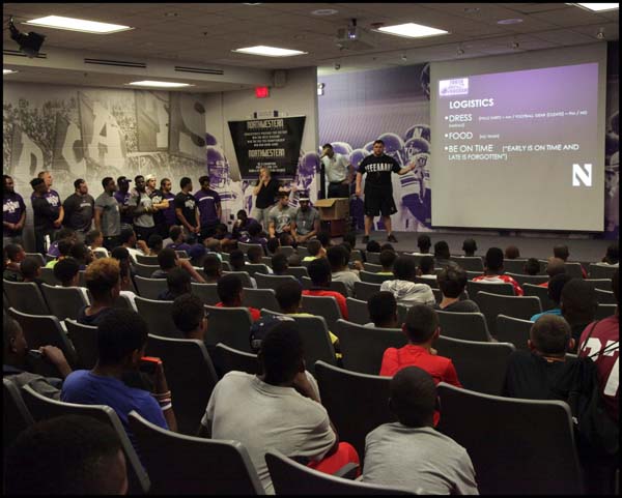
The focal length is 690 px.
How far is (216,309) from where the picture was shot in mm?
4336

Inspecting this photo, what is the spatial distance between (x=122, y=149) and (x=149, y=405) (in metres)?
11.8

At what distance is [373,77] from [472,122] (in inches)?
102

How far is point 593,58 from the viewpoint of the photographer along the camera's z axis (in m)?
11.5

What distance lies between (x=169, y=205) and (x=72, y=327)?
8.86 metres

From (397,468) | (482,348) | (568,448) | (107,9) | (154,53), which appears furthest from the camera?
(154,53)

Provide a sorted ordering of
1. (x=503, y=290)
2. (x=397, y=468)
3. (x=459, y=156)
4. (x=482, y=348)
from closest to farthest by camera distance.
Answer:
1. (x=397, y=468)
2. (x=482, y=348)
3. (x=503, y=290)
4. (x=459, y=156)

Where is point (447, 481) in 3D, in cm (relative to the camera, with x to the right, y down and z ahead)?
(41, 70, 206)

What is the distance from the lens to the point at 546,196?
12266mm

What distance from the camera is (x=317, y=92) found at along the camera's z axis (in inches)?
555

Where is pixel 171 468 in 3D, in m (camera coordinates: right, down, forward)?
(-0.44, 0.69, 2.17)

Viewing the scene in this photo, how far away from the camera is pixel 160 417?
2568 mm

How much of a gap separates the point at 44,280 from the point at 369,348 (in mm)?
4135

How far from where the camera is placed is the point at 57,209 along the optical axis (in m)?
11.5

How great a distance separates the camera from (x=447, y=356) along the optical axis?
3.60 metres

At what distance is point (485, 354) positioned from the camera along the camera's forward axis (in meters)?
3.43

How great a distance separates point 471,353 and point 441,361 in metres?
0.45

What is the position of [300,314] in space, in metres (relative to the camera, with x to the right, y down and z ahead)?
(-0.07, 0.41, 4.35)

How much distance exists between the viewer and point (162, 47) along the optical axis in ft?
34.0

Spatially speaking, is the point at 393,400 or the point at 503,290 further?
the point at 503,290

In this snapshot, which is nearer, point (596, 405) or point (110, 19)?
point (596, 405)

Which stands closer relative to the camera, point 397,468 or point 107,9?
point 397,468

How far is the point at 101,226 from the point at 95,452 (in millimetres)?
10383
